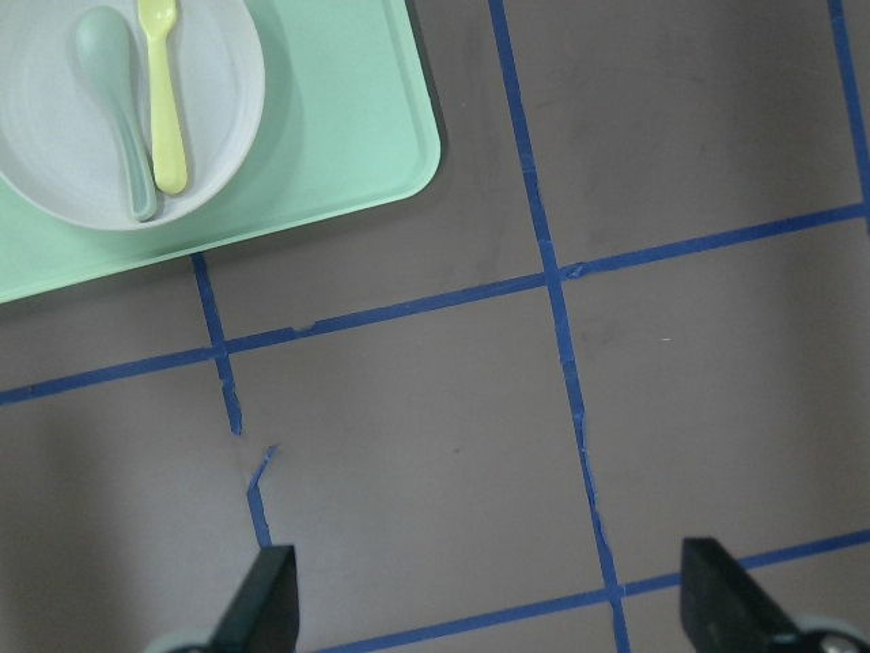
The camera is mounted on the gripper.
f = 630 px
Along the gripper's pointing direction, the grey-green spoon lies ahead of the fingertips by 0.281 m.
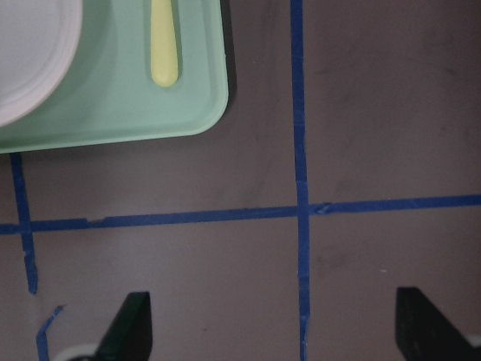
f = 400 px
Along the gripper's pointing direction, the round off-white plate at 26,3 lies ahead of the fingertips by 0.172 m.
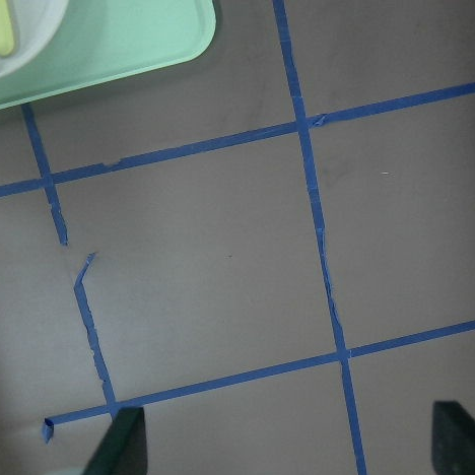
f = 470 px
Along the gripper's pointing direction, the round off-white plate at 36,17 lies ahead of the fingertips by 0.271 m.
